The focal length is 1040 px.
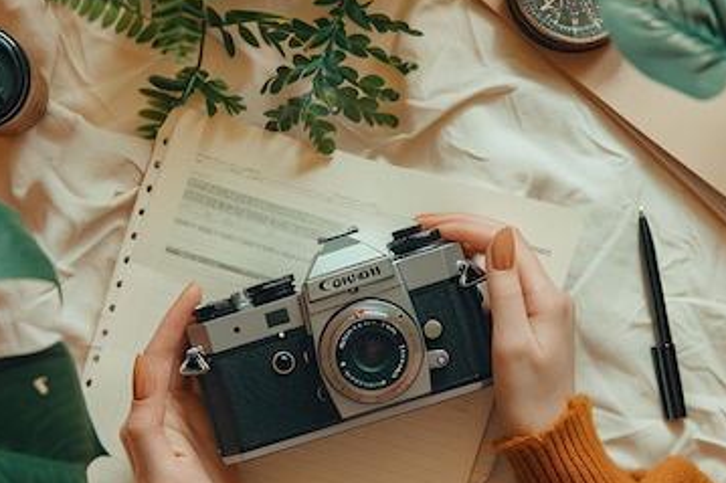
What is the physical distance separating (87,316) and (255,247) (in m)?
0.15

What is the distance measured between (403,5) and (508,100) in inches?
4.5

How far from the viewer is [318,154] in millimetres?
837

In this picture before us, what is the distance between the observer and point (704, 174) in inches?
32.3

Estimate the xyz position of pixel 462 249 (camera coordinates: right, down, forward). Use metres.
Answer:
(0.08, 0.01, 0.79)

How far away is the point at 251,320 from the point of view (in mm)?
747

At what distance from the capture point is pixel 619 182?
84 centimetres

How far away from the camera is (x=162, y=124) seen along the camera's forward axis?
838 mm

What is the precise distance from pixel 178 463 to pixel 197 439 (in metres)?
0.05

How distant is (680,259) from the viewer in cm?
84

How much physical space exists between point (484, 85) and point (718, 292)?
0.25m

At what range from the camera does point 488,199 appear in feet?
2.74

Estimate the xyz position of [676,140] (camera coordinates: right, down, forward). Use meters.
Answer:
(0.25, -0.08, 0.82)

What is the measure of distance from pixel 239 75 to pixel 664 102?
34 cm

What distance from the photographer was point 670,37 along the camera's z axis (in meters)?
0.44

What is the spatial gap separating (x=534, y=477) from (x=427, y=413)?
10cm

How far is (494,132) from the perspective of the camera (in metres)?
0.85

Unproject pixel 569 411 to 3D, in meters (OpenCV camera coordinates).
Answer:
(0.16, 0.13, 0.78)
